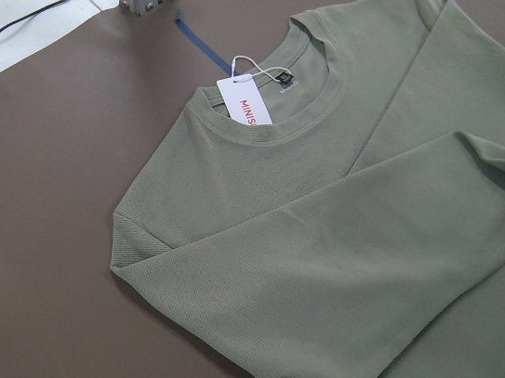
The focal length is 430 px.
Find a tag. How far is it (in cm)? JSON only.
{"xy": [242, 97], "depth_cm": 46.1}
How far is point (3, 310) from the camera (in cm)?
35.2
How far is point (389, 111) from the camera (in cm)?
47.2
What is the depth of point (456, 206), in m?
0.432
